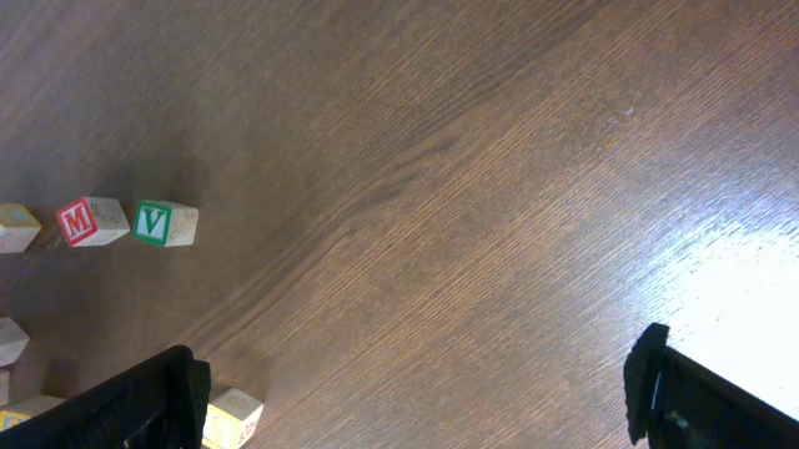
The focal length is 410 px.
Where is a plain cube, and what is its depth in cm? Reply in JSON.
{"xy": [20, 226], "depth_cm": 33.8}
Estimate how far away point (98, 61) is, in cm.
34.1
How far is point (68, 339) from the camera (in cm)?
34.9
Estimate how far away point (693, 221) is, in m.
0.259
